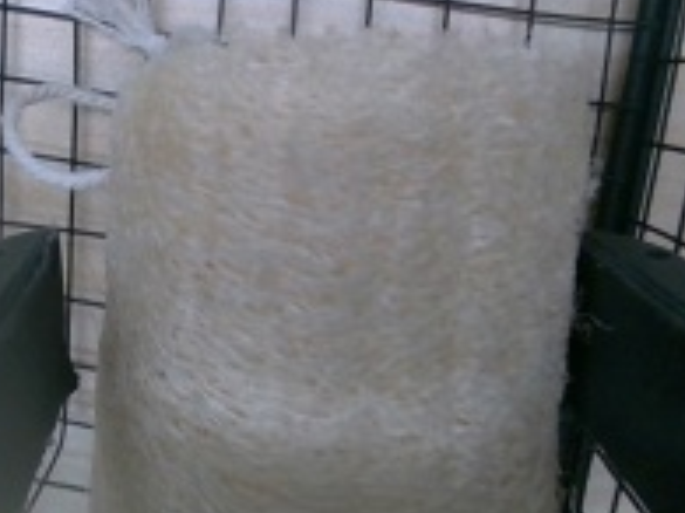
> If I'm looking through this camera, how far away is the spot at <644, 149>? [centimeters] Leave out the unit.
13.6
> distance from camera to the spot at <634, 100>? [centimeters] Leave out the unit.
13.4
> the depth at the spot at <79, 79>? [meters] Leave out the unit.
0.130
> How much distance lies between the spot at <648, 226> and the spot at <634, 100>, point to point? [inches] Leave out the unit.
0.9
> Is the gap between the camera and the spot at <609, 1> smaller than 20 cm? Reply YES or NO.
YES
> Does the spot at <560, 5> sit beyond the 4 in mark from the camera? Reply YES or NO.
YES
